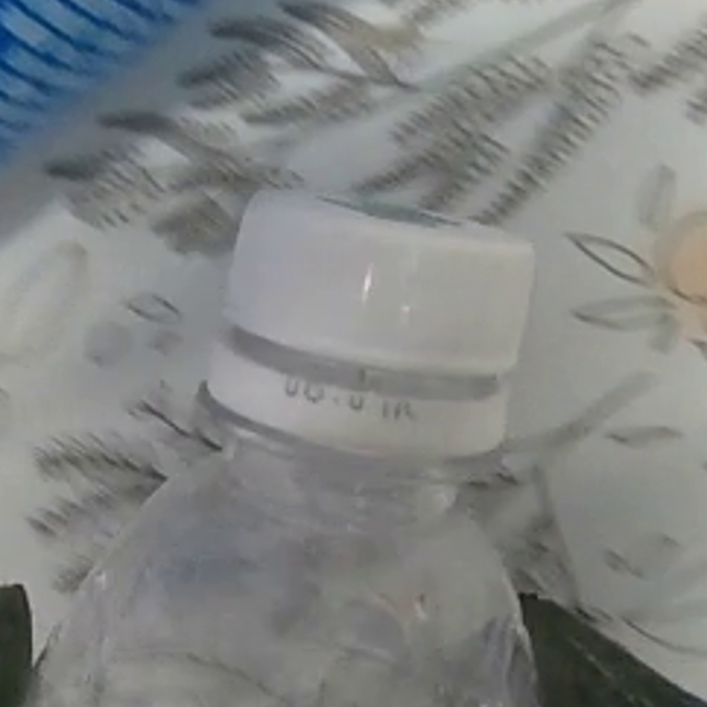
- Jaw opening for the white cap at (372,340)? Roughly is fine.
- Looks like 3 cm.
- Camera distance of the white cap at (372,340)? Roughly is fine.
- It's roughly 11 cm from the lens.
